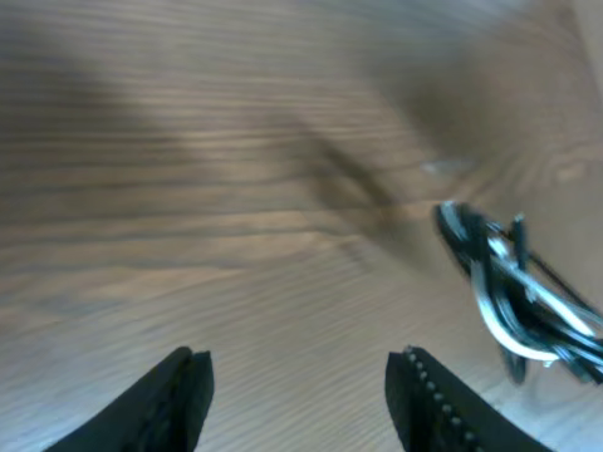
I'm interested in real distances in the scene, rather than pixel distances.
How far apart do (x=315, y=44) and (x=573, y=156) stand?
0.452 m

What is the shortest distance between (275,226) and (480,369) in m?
0.237

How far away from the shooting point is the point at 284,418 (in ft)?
0.806

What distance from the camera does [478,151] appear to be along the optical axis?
1.409ft

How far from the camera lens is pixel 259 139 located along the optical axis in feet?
0.903

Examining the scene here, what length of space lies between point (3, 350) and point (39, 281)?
0.032 m

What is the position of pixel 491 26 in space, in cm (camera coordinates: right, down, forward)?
(24.0, -25.1, 51.0)

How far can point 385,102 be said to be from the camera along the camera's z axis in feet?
1.176

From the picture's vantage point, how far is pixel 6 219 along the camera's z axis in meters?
0.187

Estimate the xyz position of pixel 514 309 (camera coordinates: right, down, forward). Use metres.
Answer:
(0.099, 0.039, 0.189)

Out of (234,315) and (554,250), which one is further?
(554,250)

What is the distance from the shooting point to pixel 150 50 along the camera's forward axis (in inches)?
9.57

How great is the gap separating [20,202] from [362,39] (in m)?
0.294

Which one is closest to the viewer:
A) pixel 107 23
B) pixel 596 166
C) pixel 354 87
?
pixel 107 23

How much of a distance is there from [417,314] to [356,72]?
0.683 ft

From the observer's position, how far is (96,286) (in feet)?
0.663

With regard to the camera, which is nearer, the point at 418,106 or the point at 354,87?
the point at 354,87

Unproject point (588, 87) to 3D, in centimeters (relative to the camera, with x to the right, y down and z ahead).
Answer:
(47.4, -23.0, 66.7)

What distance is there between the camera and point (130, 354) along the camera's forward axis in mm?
205

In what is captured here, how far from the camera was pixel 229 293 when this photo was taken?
0.792 ft

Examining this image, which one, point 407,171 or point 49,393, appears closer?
point 49,393

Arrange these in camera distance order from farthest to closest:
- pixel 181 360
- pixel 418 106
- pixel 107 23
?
pixel 418 106, pixel 107 23, pixel 181 360

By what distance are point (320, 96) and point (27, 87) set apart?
19.2 centimetres
